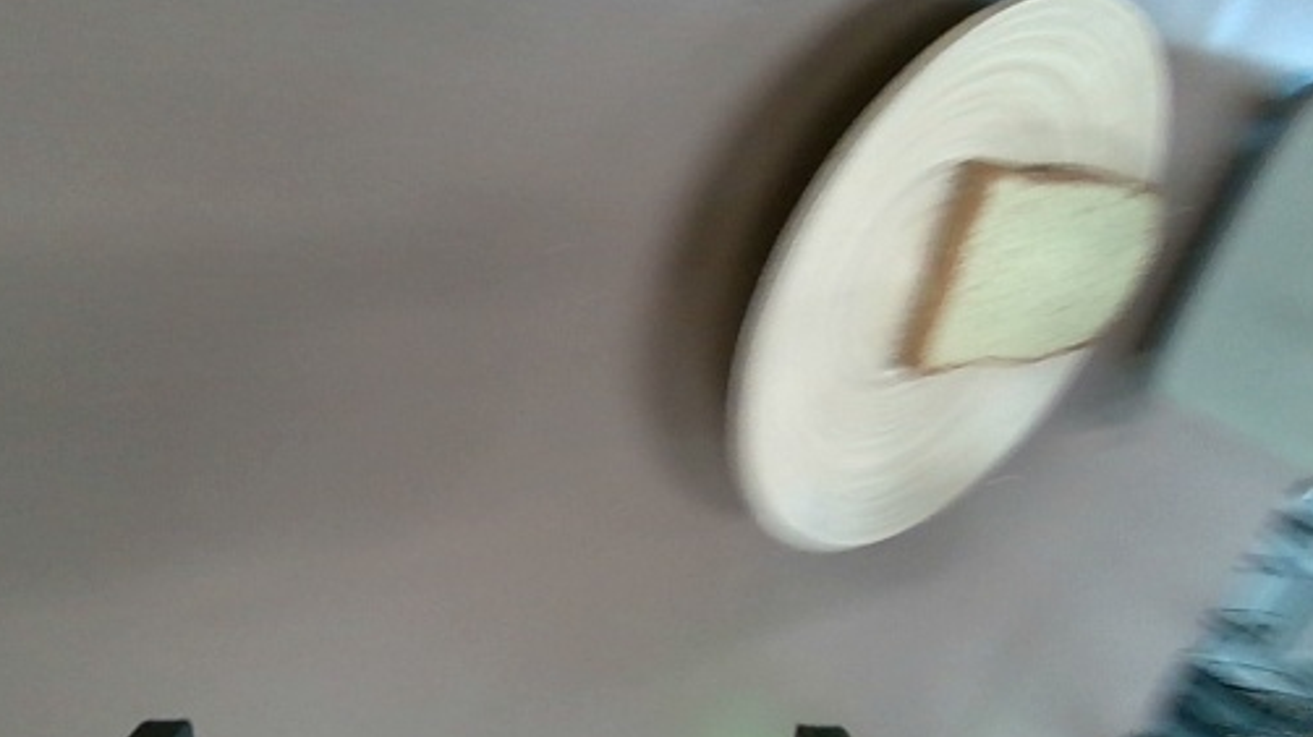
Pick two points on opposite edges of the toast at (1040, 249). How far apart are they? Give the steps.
Actual span ≈ 11.0 cm
Endpoints: (1006, 362), (1066, 167)
Apparent span = √((1066 − 1006)² + (362 − 167)²) = 204 px
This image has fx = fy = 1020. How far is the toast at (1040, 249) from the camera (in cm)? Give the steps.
Depth = focal length × actual span ÷ apparent span = 1020 × 11.0 ÷ 204 = 55.0 cm
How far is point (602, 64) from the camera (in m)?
0.36
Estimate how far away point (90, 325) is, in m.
0.30
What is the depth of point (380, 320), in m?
0.36
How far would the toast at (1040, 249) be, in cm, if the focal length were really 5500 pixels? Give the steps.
Depth = focal length × actual span ÷ apparent span = 5500 × 11.0 ÷ 204 = 296.6 cm
